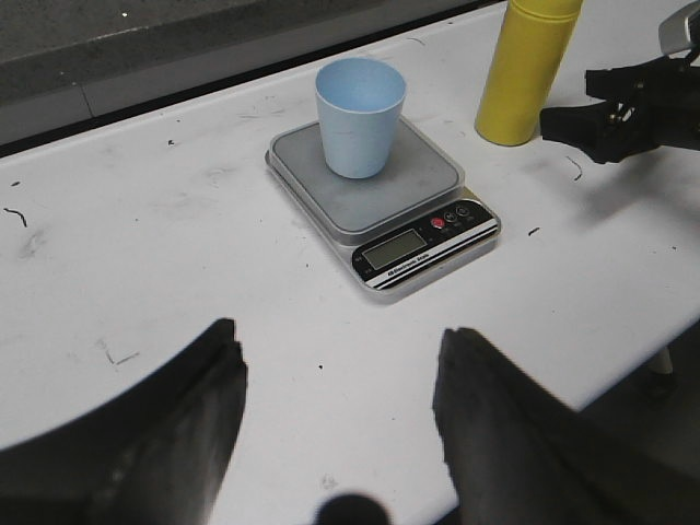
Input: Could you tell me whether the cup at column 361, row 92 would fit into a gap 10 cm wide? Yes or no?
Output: yes
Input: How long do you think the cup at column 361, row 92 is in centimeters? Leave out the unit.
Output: 10.0
